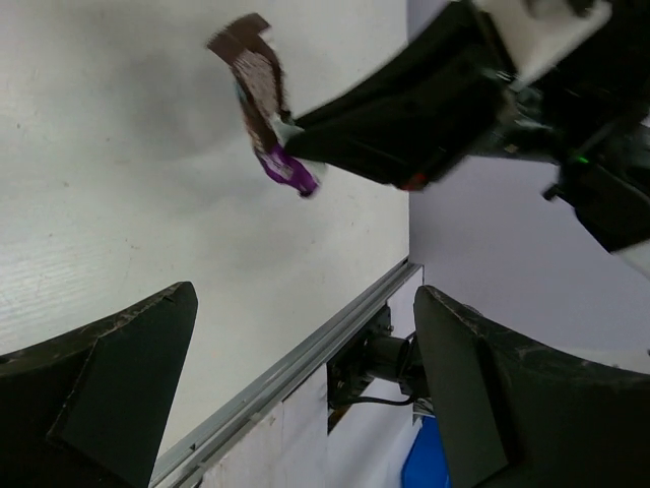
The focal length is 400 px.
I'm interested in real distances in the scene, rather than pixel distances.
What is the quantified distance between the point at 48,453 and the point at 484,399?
0.284 ft

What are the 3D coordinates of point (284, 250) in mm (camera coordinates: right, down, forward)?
(-32, 3, 401)

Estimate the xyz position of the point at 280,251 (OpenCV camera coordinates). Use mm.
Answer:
(-36, 4, 394)

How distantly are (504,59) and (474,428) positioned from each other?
0.188 m

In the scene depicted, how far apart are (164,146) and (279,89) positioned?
0.100 metres

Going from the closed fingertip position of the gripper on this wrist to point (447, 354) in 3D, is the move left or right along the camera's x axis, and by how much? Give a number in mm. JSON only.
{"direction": "right", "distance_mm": 42}

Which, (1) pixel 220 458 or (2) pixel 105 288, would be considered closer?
(2) pixel 105 288

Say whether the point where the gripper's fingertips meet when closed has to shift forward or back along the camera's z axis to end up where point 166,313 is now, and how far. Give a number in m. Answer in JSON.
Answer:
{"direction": "back", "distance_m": 0.027}

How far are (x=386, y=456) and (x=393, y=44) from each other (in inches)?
28.46

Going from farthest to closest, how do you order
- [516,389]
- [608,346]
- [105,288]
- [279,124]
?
[608,346] → [105,288] → [279,124] → [516,389]

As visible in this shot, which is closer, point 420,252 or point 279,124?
point 279,124

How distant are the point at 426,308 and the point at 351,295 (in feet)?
1.354

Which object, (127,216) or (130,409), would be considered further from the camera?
(127,216)

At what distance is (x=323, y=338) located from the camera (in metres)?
0.490

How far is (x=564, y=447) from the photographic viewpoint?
61 mm

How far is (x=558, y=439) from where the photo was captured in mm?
61

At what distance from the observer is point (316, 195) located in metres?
0.443

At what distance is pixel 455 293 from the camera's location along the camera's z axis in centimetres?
79.1

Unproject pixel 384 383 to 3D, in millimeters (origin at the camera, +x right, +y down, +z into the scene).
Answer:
(118, 240, 702)

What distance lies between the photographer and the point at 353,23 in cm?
48.5

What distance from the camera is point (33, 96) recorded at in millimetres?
198

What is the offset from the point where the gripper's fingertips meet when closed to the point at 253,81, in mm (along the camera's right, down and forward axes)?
(-26, -99, 47)

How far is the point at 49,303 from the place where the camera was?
213 mm

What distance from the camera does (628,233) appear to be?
26.2 centimetres

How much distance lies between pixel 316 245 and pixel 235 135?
0.169m

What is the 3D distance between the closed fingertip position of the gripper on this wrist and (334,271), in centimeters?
34.7

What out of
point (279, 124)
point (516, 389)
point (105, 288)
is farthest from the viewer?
point (105, 288)
